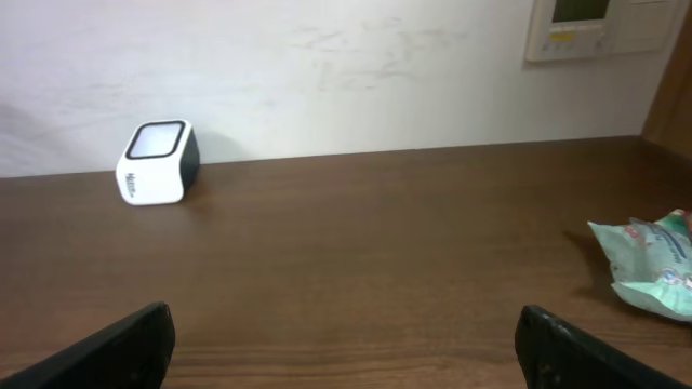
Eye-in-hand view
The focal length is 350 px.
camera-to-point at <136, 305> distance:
0.339 metres.
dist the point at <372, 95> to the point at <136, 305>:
0.446 metres.
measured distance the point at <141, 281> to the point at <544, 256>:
0.429 metres.
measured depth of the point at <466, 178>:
0.532 metres.
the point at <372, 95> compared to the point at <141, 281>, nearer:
The point at <141, 281>.
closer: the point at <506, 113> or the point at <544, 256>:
The point at <544, 256>.
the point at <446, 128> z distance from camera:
0.623 metres.
